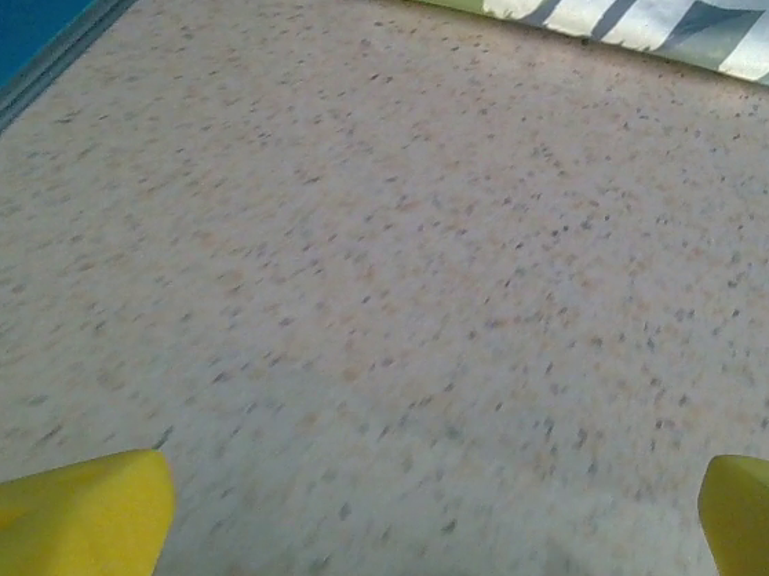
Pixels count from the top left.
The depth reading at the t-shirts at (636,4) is two hundred thirty-five millimetres.
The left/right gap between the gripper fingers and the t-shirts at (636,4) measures eighty-seven millimetres to the right.
